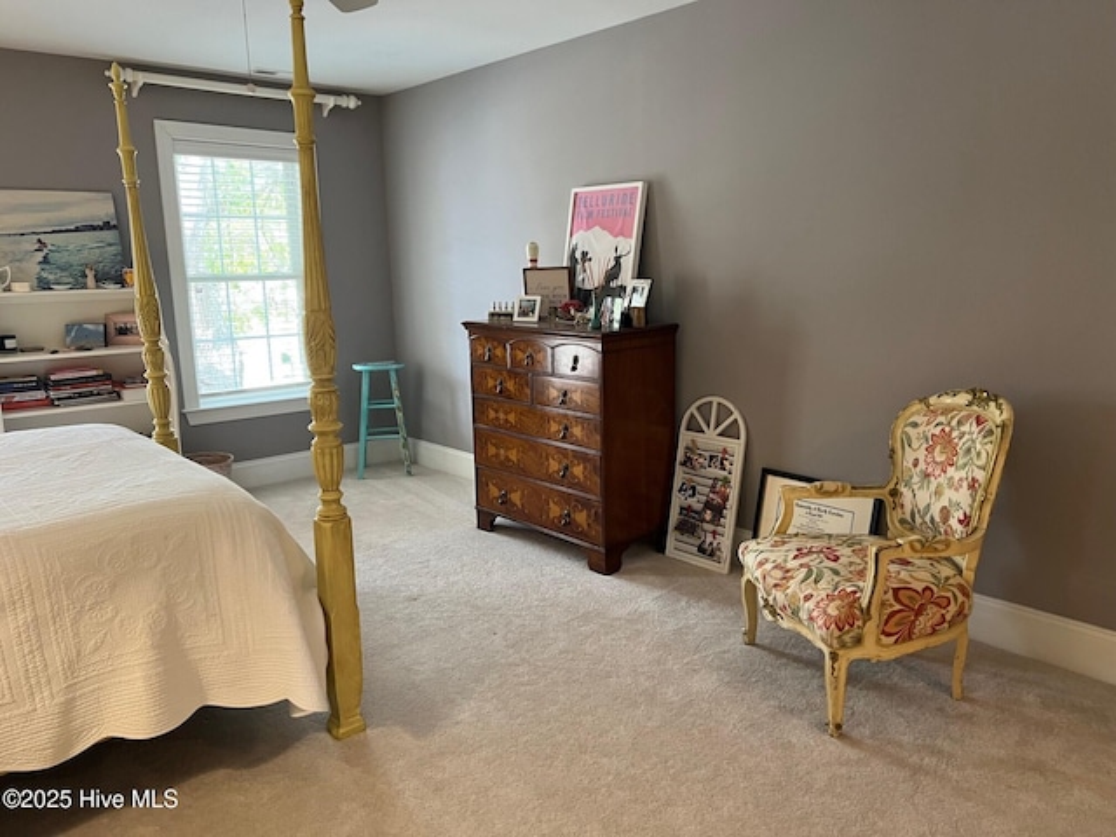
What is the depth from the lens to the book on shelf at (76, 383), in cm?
410.2
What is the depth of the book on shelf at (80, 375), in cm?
410.9
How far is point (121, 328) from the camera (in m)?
4.246
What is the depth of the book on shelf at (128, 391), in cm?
421.5
